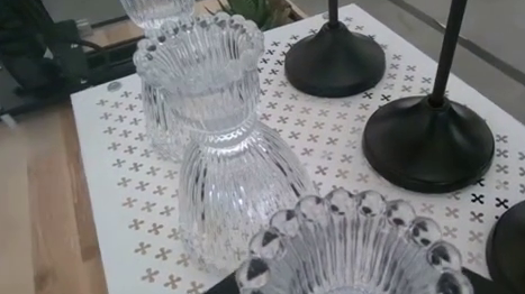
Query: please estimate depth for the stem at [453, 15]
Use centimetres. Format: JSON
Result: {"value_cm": 14.2}
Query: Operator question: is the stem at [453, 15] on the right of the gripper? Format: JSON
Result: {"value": true}
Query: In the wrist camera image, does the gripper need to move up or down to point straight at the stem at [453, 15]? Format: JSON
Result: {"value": "up"}
